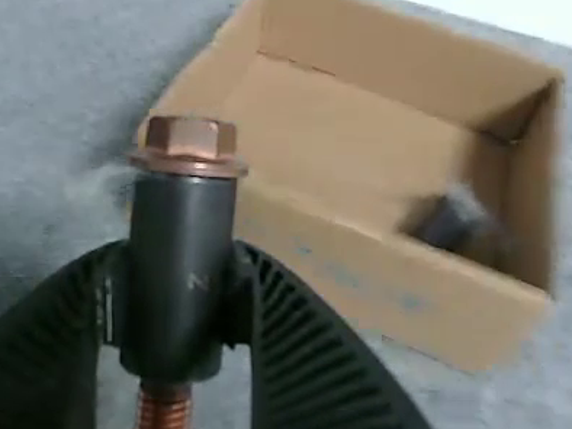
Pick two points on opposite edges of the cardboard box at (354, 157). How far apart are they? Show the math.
True span ~ 15.3 cm
Edges: (171, 85), (553, 236)
Span in the image = sqrt((553 - 171)**2 + (236 - 85)**2) = 411 px
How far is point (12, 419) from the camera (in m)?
0.08
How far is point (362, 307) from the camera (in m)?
0.24
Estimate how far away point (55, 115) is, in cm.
32.2
